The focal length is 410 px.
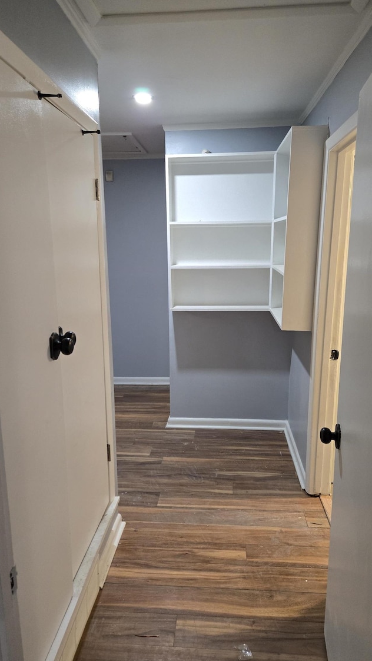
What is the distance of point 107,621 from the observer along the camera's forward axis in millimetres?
1724

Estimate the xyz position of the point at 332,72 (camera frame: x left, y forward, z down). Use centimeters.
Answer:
(-75, 211, -132)

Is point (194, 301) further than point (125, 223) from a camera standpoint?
No

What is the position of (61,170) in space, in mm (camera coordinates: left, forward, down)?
(432, 1430, -555)

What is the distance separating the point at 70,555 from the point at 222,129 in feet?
9.73

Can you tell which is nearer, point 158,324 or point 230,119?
point 230,119

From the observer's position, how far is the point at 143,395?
14.3ft

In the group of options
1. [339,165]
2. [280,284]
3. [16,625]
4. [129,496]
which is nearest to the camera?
[16,625]

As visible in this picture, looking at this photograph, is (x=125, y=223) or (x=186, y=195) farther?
(x=125, y=223)

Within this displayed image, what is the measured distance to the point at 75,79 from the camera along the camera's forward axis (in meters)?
1.62

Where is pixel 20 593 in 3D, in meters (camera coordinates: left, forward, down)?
(0.45, 1.10, 0.71)

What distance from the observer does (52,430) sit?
1.33 metres

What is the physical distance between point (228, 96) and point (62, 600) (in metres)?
2.70

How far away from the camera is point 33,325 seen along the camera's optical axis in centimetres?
119

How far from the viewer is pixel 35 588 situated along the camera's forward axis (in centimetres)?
120

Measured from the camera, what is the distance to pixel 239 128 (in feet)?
10.3

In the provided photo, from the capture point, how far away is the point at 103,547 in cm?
192

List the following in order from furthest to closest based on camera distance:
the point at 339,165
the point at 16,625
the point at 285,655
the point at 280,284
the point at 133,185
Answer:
the point at 133,185 > the point at 280,284 > the point at 339,165 > the point at 285,655 > the point at 16,625

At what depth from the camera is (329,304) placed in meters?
2.34

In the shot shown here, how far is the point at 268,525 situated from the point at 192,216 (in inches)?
91.2

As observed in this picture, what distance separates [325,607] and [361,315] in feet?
4.49

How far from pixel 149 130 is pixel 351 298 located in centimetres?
267

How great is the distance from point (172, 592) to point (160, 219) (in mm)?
3352
